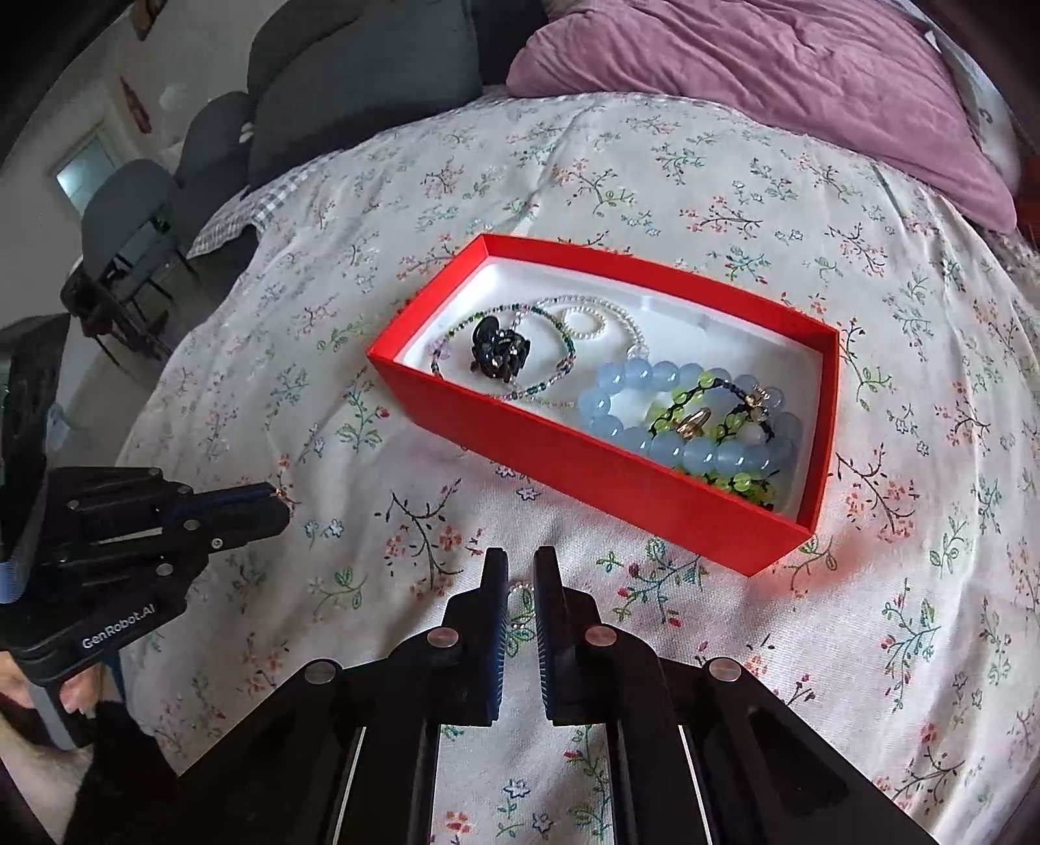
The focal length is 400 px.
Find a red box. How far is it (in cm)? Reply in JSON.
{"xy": [738, 535], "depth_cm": 11.4}
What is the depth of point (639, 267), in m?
0.16
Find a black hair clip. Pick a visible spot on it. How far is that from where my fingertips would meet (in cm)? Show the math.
Where the fingertips would meet: pixel (525, 567), depth ≈ 12.9 cm
Black hair clip: pixel (500, 350), depth ≈ 15.4 cm
Ahead = object depth - fingertip depth = 15.4 - 12.9 = 2.5 cm
Right of the fingertips ≈ -1.0 cm
Down from the fingertips ≈ -7.8 cm
Distance = sqrt(ahead^2 + right^2 + down^2) = sqrt(2.5^2 + (-1.0)^2 + (-7.8)^2) = 8.3 cm
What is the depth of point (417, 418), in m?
0.20
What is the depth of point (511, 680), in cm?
14.0
